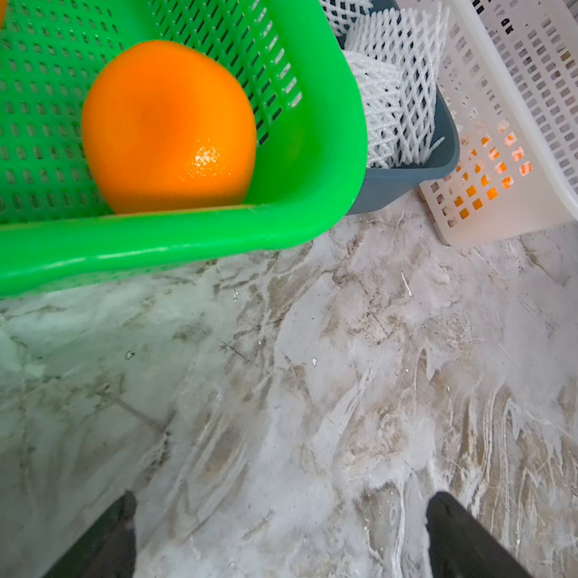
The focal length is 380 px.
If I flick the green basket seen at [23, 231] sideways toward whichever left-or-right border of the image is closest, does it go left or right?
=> left
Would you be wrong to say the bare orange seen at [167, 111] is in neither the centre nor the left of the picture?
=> yes
